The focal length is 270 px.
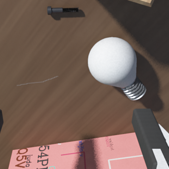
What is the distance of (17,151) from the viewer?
0.198 m

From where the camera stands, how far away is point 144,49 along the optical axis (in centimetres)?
16.4

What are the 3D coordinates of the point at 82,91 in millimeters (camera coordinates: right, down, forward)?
(-1, 4, 176)

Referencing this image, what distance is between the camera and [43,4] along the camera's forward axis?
5.72 inches

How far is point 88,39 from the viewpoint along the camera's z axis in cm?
15.8

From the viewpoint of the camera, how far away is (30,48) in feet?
0.520

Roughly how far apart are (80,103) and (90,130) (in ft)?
0.083

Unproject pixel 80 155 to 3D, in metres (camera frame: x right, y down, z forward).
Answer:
(-0.003, 0.049, 0.185)

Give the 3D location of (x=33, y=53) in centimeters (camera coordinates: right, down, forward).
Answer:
(-3.1, -1.9, 16.0)

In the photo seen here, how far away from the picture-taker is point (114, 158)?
178mm

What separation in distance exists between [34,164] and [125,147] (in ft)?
0.210

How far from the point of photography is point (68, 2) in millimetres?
146

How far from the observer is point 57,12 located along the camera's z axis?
0.476 ft

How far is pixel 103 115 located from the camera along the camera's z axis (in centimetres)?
18.8
